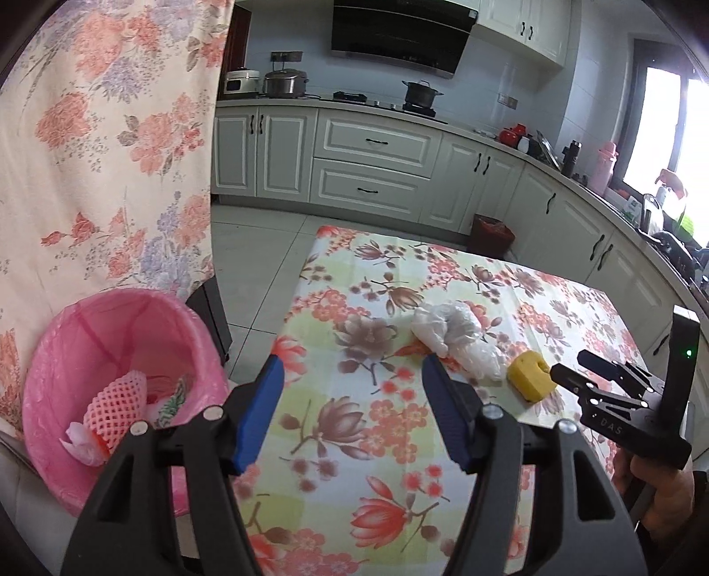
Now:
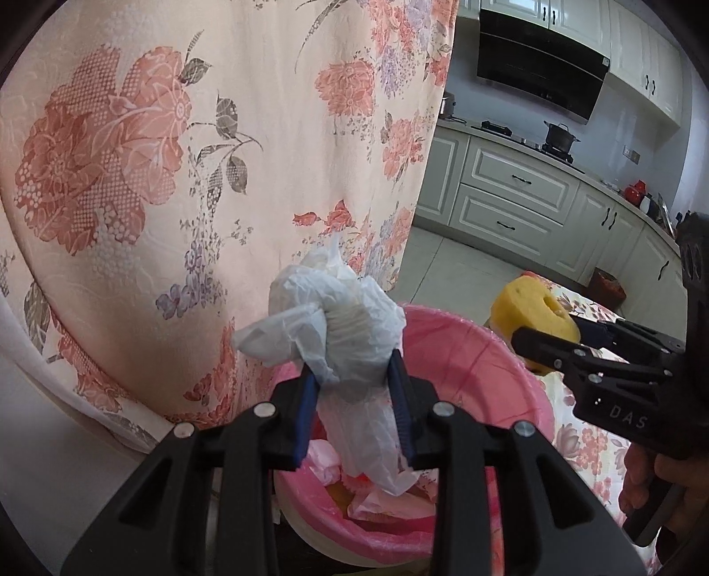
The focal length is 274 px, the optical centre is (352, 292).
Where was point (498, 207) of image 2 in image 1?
[356, 173]
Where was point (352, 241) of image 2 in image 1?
[103, 244]
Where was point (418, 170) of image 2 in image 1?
[200, 155]
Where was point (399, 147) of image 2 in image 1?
[157, 141]
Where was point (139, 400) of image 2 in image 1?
out of view
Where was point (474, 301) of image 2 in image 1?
hidden
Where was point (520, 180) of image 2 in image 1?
[375, 143]
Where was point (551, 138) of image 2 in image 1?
[411, 96]
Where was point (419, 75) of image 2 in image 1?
[174, 66]
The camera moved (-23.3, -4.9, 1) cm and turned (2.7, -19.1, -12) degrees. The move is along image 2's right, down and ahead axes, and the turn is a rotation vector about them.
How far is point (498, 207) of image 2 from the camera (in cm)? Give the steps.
Match in image 1: (356, 173)
Lens distortion: too large to triangulate
Depth: about 149.0 cm
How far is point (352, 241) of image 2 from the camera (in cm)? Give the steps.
Match in image 1: (103, 244)
Lens distortion: too large to triangulate
Depth: about 36.2 cm
